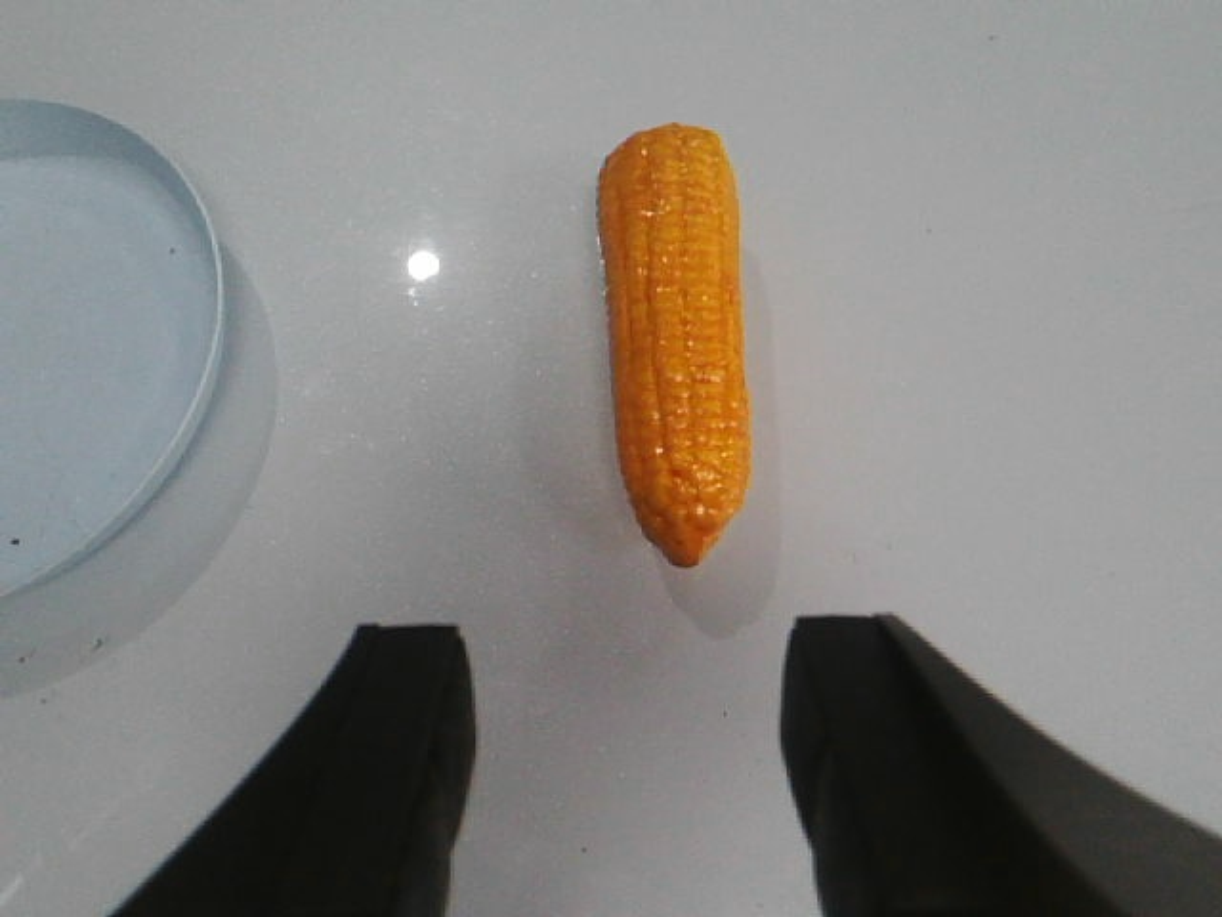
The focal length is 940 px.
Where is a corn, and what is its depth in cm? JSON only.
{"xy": [674, 337], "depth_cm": 26.3}
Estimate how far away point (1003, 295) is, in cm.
30.8
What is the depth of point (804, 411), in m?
0.298
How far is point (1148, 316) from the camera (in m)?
0.303
